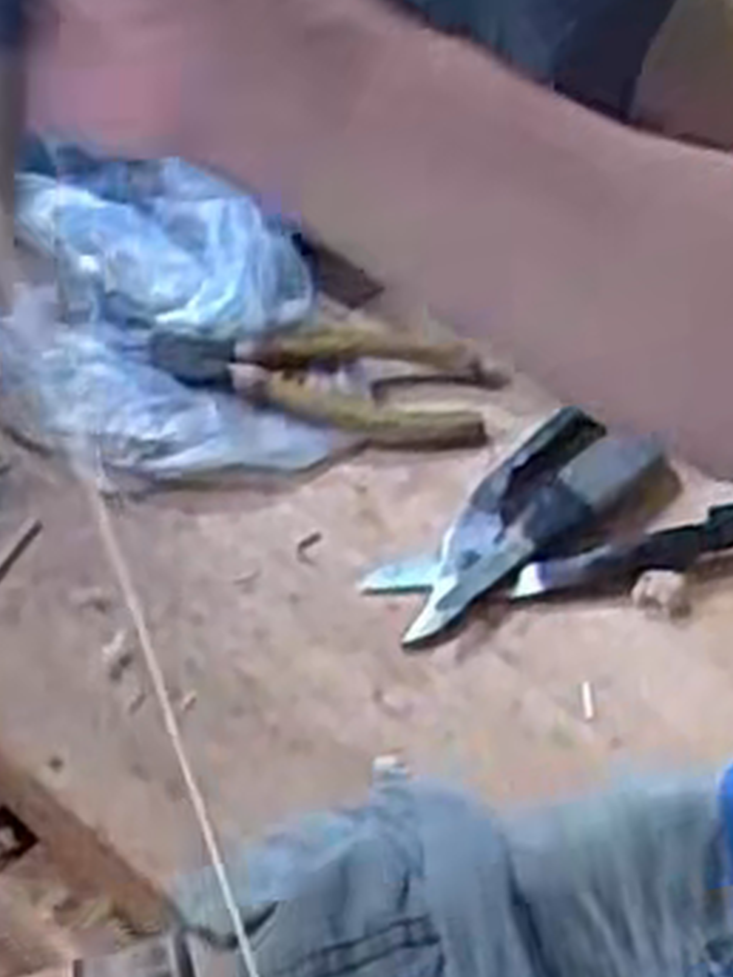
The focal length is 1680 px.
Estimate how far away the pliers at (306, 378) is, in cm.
74.5
